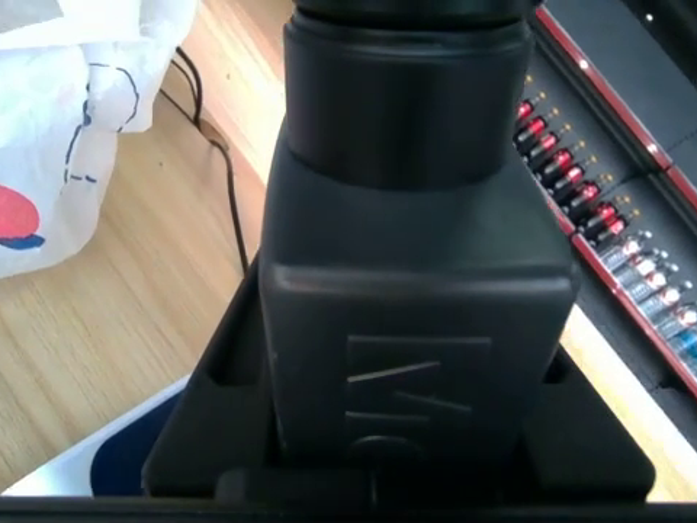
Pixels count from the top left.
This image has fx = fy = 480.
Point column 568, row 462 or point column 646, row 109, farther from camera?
Looks like point column 646, row 109.
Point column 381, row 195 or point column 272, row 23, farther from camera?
Looks like point column 272, row 23.
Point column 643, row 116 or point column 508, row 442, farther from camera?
Looks like point column 643, row 116.
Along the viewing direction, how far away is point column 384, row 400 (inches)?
Maybe 2.5 in.
